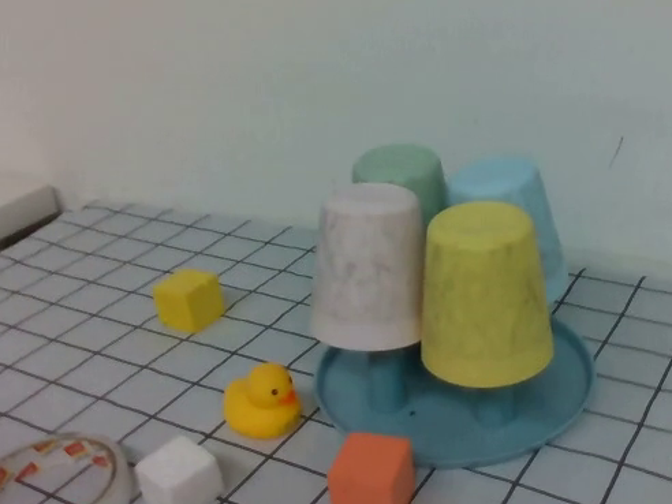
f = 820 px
The span of the yellow cup at (486, 333) along its longest direction is 91 millimeters.
Along the camera's viewing axis, the yellow cup at (486, 333) is 390 millimeters out.
The span of the yellow cup at (486, 333) from edge to edge is 59 millimeters.
The camera sees the light blue cup at (508, 179) at a depth of 451 millimeters.
